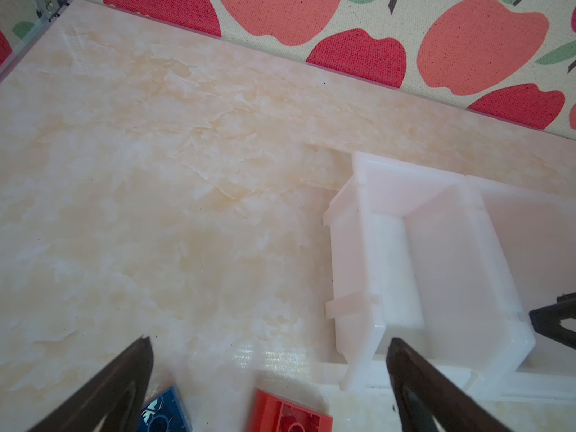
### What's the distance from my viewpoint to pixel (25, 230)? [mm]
192

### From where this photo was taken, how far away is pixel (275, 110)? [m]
0.336

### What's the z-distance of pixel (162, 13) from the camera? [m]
0.373

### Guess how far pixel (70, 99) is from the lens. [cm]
25.4

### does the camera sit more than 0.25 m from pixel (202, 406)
no

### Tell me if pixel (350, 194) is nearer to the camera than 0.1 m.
no

